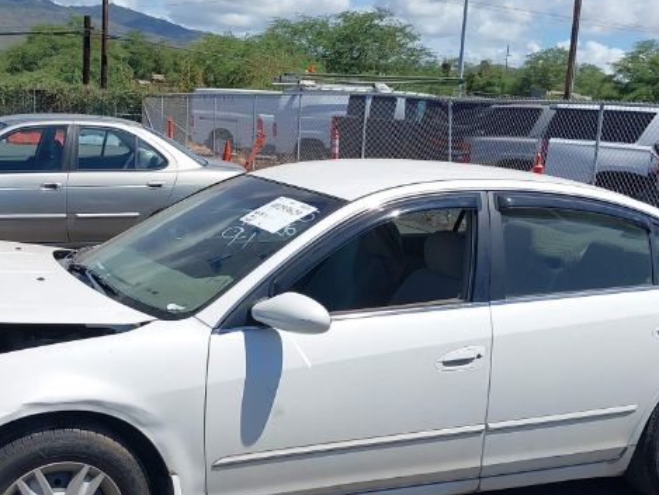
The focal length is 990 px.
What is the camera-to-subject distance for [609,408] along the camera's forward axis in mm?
4350

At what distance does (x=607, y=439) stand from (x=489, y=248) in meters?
1.02

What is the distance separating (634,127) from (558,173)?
45.5 inches

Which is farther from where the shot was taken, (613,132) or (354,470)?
(613,132)

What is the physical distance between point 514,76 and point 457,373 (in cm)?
6415

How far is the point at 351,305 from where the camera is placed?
3.99 m

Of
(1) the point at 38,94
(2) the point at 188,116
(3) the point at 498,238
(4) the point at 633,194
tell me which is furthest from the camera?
(1) the point at 38,94

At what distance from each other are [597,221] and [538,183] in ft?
1.10

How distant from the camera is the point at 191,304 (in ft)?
12.4

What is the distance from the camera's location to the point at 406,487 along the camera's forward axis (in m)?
4.02

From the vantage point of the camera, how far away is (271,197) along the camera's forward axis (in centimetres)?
442

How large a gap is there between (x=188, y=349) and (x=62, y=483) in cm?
64

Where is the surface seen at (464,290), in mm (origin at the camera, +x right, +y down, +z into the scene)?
(560, 180, 4154)

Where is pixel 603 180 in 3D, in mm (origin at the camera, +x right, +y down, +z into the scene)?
(3403, -824, 12580)

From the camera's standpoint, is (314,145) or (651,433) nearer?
(651,433)

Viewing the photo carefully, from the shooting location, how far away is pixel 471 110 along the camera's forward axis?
1514 centimetres

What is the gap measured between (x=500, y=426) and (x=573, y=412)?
1.21ft

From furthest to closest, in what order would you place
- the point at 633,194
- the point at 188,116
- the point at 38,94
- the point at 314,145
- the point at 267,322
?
the point at 38,94 → the point at 188,116 → the point at 314,145 → the point at 633,194 → the point at 267,322

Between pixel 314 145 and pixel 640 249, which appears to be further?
pixel 314 145

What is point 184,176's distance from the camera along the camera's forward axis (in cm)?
975

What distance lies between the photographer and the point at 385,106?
17.3 m

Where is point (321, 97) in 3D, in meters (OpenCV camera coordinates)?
(-0.17, -2.85, 19.09)

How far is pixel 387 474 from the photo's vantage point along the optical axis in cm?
394
